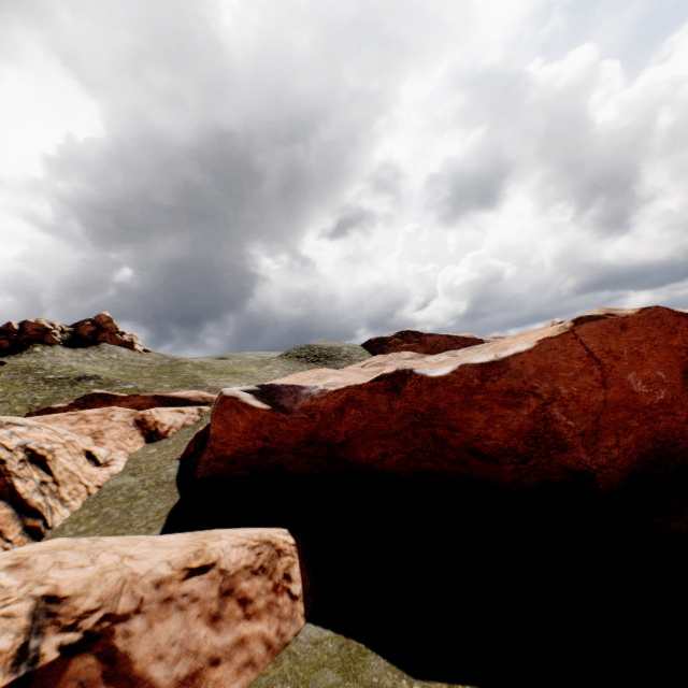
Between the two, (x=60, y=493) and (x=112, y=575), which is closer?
(x=112, y=575)

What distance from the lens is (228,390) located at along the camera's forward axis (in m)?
20.8

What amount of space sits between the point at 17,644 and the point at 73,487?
14083 mm

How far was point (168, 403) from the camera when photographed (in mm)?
35312

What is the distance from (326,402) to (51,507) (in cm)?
1498

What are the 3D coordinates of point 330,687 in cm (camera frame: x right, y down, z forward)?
(-36, 917, 919)

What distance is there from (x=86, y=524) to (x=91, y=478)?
4.75 m

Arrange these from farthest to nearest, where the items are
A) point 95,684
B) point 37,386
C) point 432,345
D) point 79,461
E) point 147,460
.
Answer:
point 432,345 > point 37,386 > point 147,460 > point 79,461 > point 95,684

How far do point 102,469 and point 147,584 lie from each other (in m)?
16.0

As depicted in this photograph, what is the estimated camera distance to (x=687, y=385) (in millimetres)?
16906

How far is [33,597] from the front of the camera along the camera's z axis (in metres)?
9.06

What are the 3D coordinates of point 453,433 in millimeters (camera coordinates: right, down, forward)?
(5521, 4542, 17406)

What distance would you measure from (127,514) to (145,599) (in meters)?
10.1

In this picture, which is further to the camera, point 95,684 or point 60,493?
point 60,493

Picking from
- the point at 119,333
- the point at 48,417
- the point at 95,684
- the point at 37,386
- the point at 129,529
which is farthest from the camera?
the point at 119,333

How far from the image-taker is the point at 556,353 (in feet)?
51.3

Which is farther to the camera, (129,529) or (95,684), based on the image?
(129,529)

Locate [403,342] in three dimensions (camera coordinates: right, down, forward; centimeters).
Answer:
(1145, -31, 6600)

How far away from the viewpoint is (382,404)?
18219mm

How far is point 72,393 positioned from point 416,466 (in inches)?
1722

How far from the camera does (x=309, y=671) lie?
9.64m

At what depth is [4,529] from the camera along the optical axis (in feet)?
50.5

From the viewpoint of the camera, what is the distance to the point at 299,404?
19.3m
